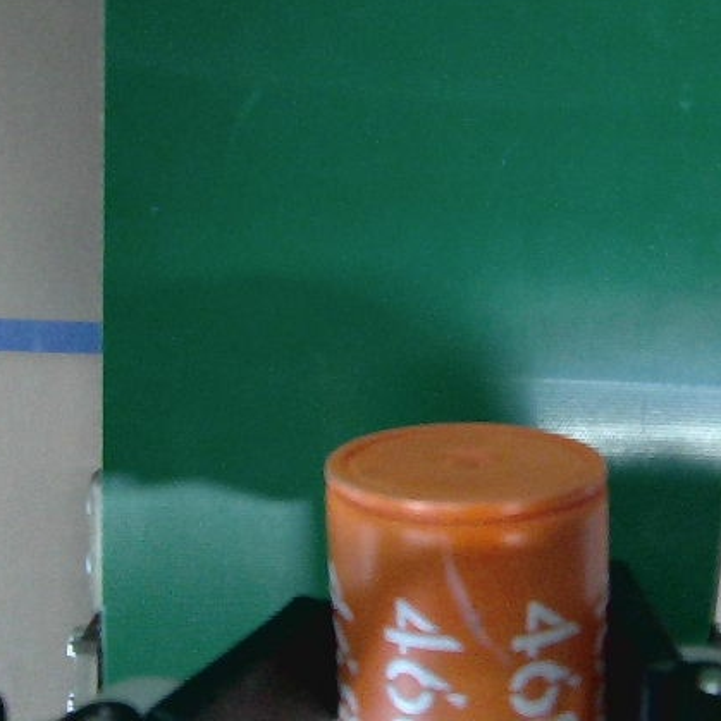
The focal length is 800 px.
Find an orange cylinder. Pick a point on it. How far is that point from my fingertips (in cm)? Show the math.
Where the fingertips would meet: pixel (458, 597), depth ~ 16.0 cm
Orange cylinder: pixel (467, 527), depth ~ 11.9 cm
Ahead = object depth - fingertip depth = 11.9 - 16.0 = -4.1 cm
Right of the fingertips ~ -0.2 cm
Down from the fingertips ~ -2.5 cm
Distance = sqrt(ahead**2 + right**2 + down**2) = sqrt((-4.1)**2 + (-0.2)**2 + (-2.5)**2) = 4.8 cm
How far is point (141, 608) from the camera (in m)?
0.163
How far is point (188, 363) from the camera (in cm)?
15.8
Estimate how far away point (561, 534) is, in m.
0.123
